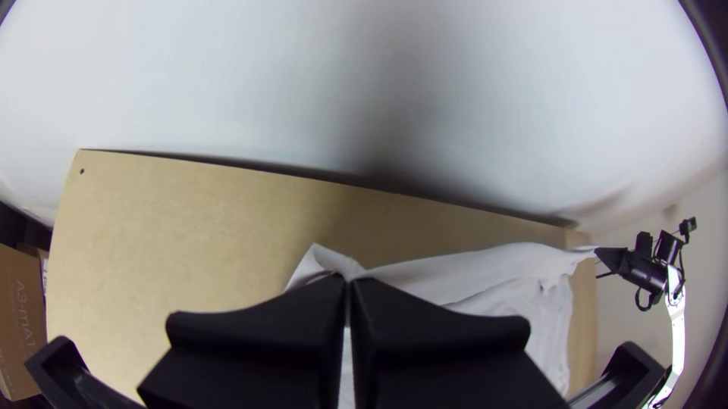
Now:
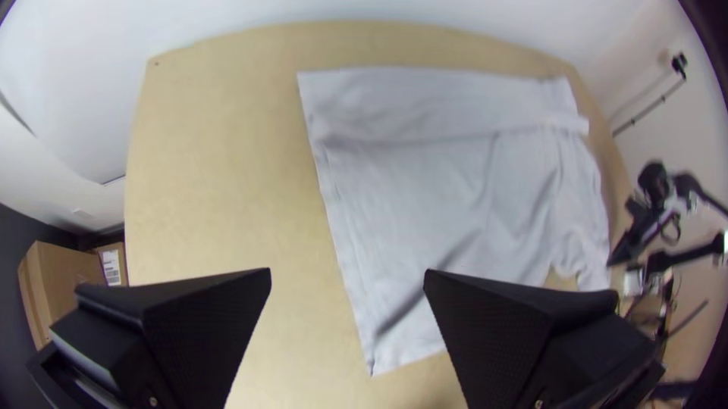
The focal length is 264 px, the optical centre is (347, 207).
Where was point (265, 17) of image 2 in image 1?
[247, 148]
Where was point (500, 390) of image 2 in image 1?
on the gripper
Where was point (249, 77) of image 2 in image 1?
[196, 293]
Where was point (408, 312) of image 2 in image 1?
out of view
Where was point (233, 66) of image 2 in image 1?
[176, 253]
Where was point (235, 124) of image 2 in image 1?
hidden
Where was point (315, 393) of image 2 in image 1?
out of view
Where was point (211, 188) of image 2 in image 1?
out of view
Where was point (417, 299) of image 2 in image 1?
out of view
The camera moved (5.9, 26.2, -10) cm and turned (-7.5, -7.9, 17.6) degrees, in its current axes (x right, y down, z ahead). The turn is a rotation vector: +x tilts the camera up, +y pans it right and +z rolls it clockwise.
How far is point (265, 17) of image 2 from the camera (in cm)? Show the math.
In image 1: (247, 148)
Lens distortion: too large to triangulate
Depth ≈ 34.2 cm
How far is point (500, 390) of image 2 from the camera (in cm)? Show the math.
In image 1: it moves with the camera, so can't triangulate
Depth ≈ 4.9 cm
